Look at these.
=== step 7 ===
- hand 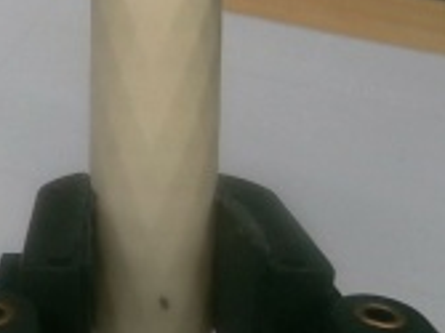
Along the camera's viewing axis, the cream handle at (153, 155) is 0.089 metres out.
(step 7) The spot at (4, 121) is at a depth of 0.249 metres.
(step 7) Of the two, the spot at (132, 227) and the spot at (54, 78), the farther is the spot at (54, 78).
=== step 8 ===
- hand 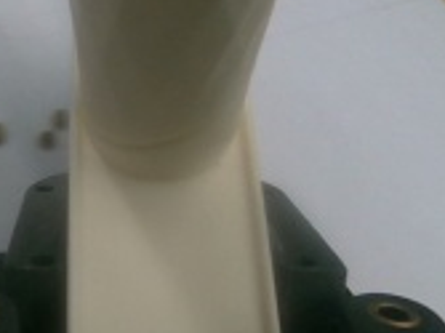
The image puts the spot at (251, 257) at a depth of 0.084 metres.
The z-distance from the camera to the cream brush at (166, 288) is 0.078 metres.
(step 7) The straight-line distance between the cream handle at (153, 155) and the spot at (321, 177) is 0.175 metres.
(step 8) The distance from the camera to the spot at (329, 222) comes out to 0.197 metres.
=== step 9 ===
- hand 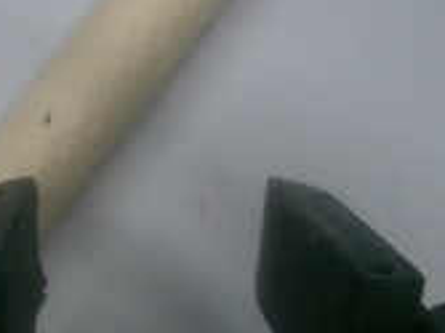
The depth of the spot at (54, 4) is 0.146 metres.
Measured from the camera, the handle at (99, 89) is 0.126 metres away.
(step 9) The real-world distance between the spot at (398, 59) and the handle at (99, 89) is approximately 0.078 metres.
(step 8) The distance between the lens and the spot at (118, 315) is 0.075 metres.
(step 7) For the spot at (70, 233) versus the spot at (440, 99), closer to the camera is the spot at (70, 233).
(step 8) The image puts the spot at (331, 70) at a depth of 0.243 metres.
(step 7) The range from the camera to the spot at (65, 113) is 0.259 metres.
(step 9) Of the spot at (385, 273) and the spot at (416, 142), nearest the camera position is the spot at (385, 273).
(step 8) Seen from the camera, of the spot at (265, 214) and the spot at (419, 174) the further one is the spot at (419, 174).
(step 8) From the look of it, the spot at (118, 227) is 0.083 metres from the camera.
